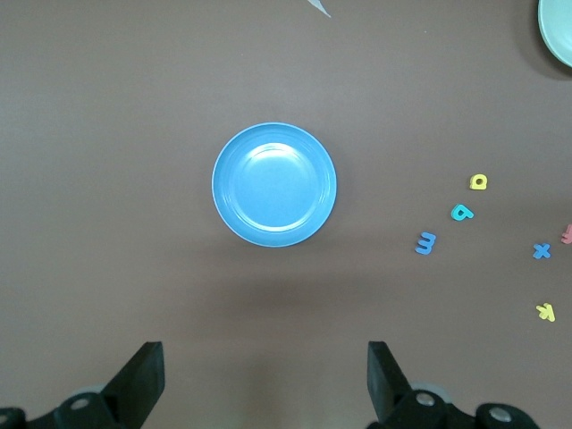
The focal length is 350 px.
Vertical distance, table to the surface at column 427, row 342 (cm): 0
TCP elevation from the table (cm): 42
